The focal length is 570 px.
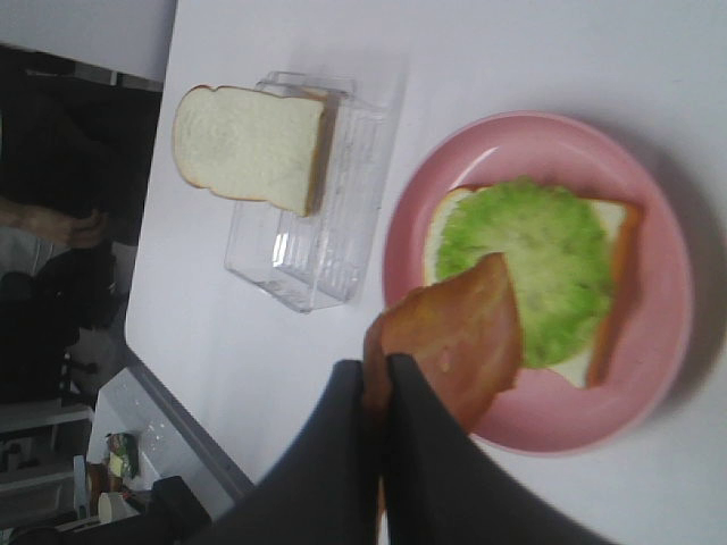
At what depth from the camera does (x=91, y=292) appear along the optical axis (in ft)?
7.807

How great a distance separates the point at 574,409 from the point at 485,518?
0.303m

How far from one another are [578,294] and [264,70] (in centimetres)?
42.3

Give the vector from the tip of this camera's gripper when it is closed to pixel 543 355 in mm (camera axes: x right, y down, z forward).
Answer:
(103, 29, 207)

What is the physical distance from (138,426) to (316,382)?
3.154 ft

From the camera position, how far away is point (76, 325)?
2.306 meters

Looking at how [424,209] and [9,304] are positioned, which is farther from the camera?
[9,304]

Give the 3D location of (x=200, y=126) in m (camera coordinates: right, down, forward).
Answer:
(-0.145, -0.111, 0.506)

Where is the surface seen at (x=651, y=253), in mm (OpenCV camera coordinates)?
(158, 1, 314)

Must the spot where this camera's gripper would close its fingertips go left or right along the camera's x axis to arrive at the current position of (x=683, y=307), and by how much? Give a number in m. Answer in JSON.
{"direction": "right", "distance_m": 0.163}

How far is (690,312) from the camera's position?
28.7 cm

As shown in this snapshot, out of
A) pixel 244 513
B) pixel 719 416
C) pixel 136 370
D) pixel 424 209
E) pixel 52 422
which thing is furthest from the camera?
pixel 52 422

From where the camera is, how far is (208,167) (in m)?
0.510

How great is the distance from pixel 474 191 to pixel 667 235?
0.386ft

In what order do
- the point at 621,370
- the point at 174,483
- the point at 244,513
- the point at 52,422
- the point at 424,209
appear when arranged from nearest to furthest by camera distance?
the point at 244,513
the point at 621,370
the point at 424,209
the point at 174,483
the point at 52,422

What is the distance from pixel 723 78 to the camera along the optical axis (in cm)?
30.2

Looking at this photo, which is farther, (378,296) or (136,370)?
(136,370)

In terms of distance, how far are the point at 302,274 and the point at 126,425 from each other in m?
1.019

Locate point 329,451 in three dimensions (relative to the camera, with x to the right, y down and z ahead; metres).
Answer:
(-0.005, 0.029, 0.082)

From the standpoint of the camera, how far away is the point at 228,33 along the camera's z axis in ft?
2.157

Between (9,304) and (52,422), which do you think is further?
(52,422)

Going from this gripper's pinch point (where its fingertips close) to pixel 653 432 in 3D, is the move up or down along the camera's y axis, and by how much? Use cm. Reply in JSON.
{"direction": "down", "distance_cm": 6.9}

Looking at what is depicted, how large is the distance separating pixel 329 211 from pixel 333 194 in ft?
0.051

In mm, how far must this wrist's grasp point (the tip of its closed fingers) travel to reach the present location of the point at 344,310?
378

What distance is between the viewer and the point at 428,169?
0.401 meters

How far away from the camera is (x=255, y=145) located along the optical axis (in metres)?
0.507

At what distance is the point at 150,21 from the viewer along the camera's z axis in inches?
30.55
